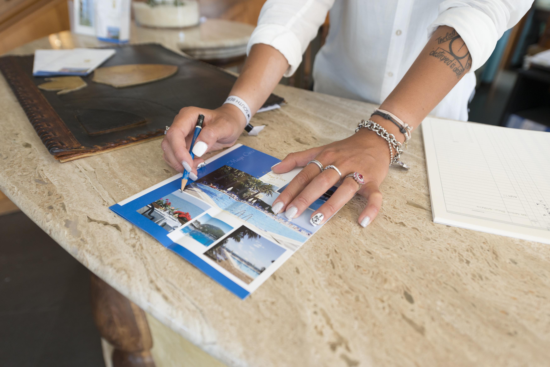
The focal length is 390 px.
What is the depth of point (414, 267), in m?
0.33
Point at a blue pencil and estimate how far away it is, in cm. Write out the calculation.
Pixel: (191, 149)
Opposite edges: (181, 191), (201, 114)
Size in pixels = √((201 - 181)² + (191 - 114)²) = 80 px
Actual size ≈ 9.1 cm
Distance = focal length · actual size / size in pixels = 390 · 9.1 / 80 = 44.4 cm
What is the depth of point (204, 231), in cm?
35.5
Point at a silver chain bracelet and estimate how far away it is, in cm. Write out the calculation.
Pixel: (386, 138)
Opposite edges: (363, 119), (408, 168)
Size in pixels = √((408 - 363)² + (168 - 119)²) = 67 px
Actual size ≈ 7.7 cm
Distance = focal length · actual size / size in pixels = 390 · 7.7 / 67 = 44.8 cm
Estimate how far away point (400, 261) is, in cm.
33.3
